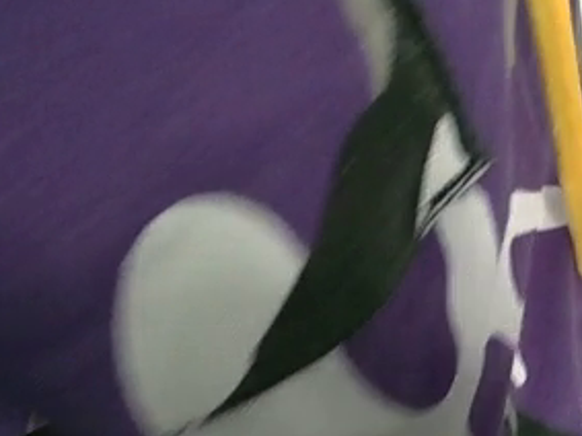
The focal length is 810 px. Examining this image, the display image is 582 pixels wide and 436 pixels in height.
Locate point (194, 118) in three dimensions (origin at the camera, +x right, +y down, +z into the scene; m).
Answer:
(-0.010, -0.010, 0.086)

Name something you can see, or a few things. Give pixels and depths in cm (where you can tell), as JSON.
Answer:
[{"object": "trousers", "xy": [159, 124], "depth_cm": 8.5}, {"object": "hanger wire", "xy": [560, 62]}]

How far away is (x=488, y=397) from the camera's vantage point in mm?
127

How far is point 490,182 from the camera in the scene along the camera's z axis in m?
0.12

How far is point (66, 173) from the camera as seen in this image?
0.08 meters

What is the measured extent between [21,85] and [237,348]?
0.04m

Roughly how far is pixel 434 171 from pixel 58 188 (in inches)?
1.86

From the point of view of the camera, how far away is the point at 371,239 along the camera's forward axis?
10.2 centimetres

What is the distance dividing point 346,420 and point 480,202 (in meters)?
0.04

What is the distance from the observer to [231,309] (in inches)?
3.82

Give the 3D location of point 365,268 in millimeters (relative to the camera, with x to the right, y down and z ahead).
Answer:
(10, 6, 103)

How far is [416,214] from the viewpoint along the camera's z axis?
0.11m

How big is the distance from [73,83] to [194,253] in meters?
0.02

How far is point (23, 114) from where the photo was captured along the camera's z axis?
7.8 centimetres

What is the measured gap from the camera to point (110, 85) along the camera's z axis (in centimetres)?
8.1
